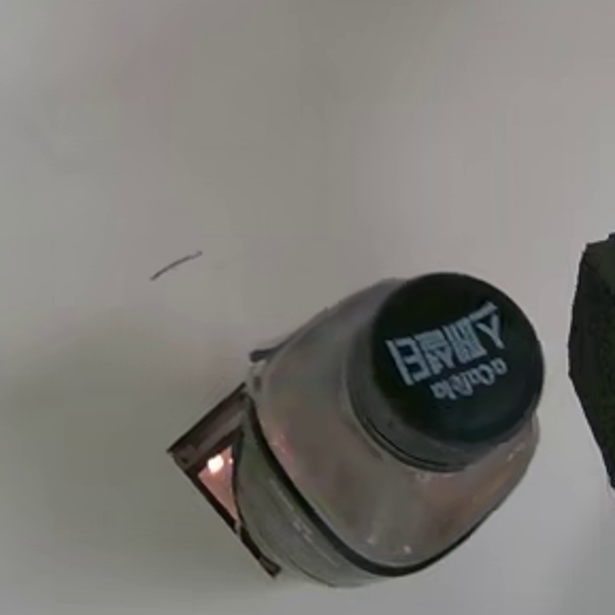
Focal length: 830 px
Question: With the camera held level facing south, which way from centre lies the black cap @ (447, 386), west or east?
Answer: West.

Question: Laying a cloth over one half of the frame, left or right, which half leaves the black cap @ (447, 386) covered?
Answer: Right.

